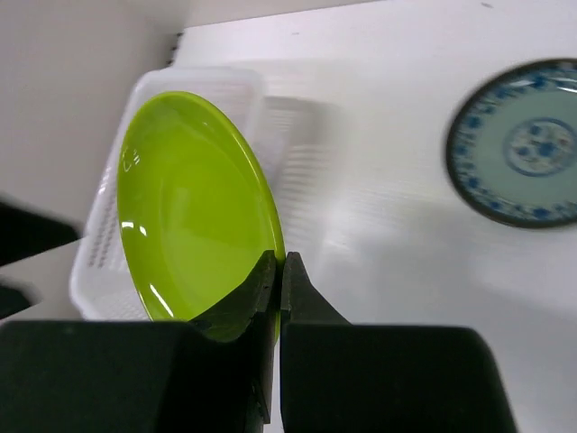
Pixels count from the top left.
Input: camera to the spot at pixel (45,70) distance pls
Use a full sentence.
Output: In camera coordinates, the spot at pixel (45,70) has a depth of 57 centimetres.
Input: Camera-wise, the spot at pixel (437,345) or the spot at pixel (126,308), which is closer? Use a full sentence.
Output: Between the spot at pixel (437,345) and the spot at pixel (126,308), the one closer to the camera is the spot at pixel (437,345).
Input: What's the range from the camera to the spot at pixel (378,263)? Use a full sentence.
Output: Along the camera's viewing axis, the spot at pixel (378,263) is 37 centimetres out.
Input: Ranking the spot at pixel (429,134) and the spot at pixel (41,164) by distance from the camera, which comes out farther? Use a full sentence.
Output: Comparing the spot at pixel (41,164) and the spot at pixel (429,134), the more distant object is the spot at pixel (41,164).
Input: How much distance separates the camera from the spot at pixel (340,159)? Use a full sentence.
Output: The depth of the spot at pixel (340,159) is 42 centimetres.
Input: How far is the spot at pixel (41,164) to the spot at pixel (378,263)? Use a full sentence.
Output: The real-world distance between the spot at pixel (41,164) and the spot at pixel (378,263) is approximately 59 centimetres.
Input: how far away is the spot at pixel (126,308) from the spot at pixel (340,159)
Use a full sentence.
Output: The real-world distance between the spot at pixel (340,159) and the spot at pixel (126,308) is approximately 35 centimetres.
